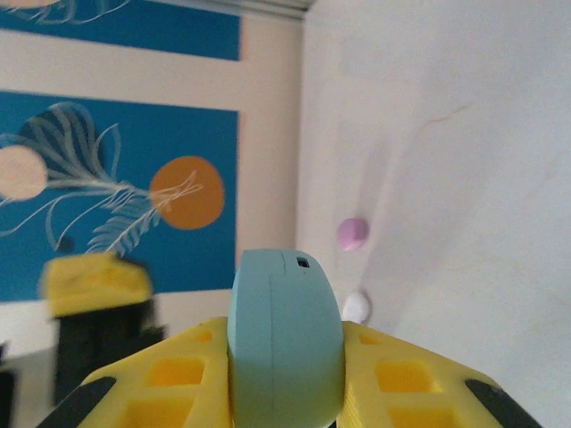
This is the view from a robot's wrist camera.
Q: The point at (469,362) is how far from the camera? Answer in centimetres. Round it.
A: 34 centimetres
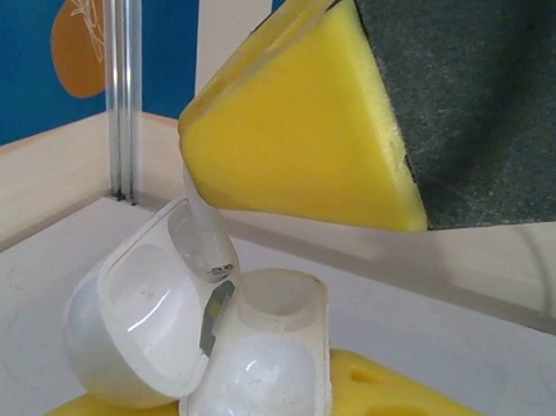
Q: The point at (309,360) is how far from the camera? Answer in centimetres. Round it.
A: 7 centimetres
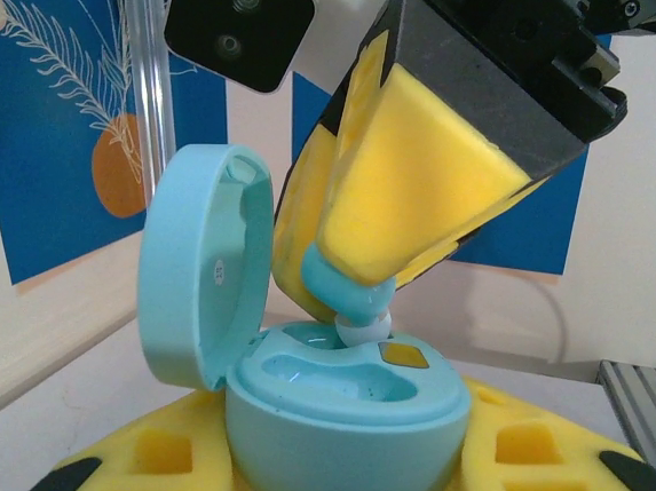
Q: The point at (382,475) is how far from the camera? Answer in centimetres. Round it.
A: 6 centimetres
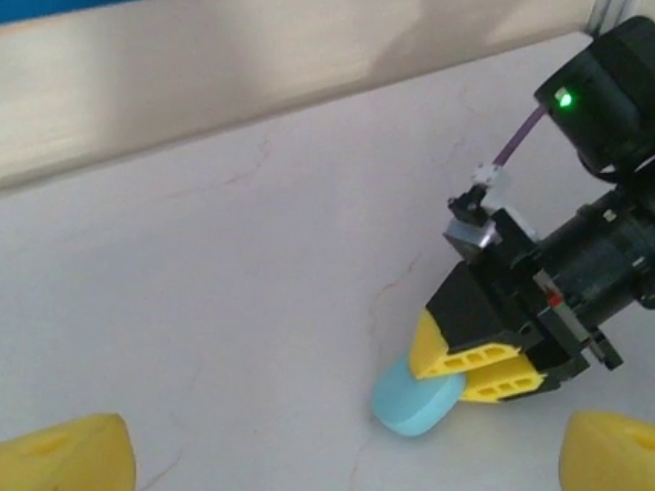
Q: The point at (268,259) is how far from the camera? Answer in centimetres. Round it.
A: 46 centimetres
